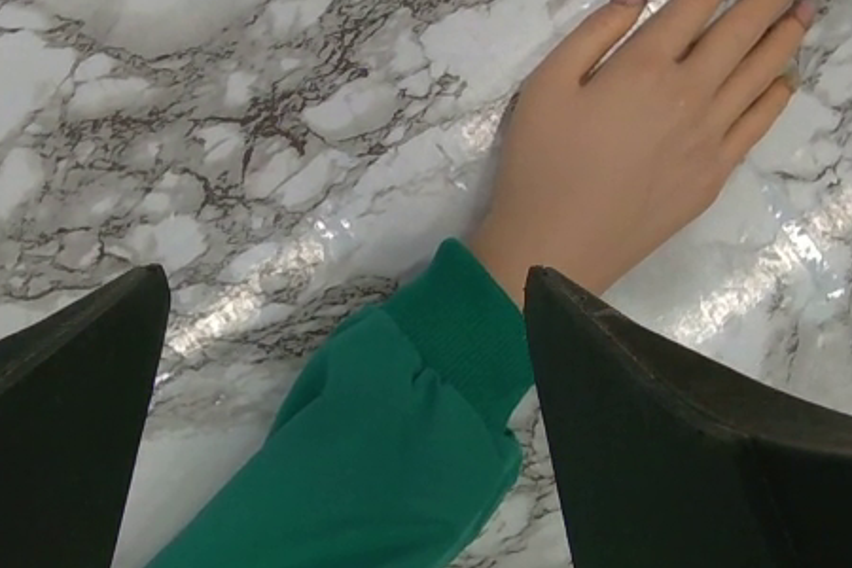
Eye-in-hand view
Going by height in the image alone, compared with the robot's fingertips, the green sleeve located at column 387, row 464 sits lower.
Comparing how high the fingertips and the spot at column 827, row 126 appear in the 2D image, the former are lower.
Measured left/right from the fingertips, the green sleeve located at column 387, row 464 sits 1 centimeter right.
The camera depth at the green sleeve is 22 centimeters.
